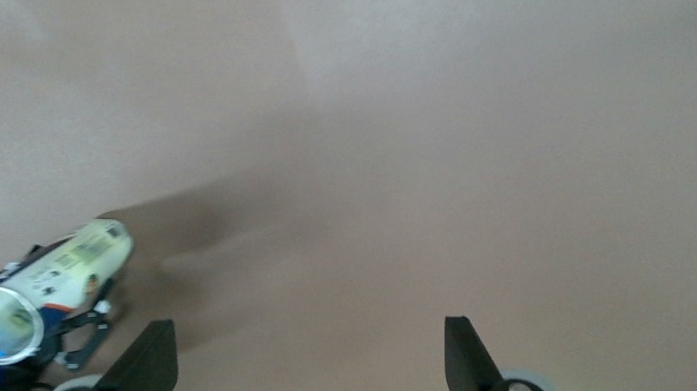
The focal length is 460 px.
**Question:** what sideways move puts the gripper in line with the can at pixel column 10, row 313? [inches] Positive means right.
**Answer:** -11.5

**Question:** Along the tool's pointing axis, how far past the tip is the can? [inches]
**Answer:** 9.6

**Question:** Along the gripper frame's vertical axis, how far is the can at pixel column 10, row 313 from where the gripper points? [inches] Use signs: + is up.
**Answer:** -4.4

